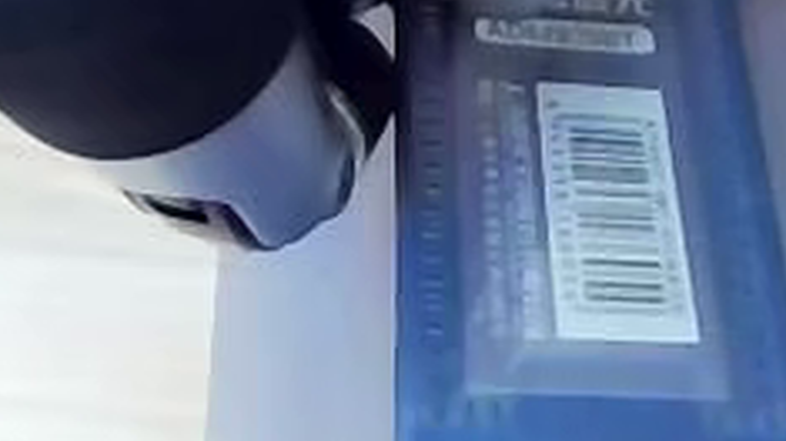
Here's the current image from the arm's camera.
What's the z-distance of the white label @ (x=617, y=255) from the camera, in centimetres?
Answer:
11.1
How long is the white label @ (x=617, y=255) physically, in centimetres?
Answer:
2.9
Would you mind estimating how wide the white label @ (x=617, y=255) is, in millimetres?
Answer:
15
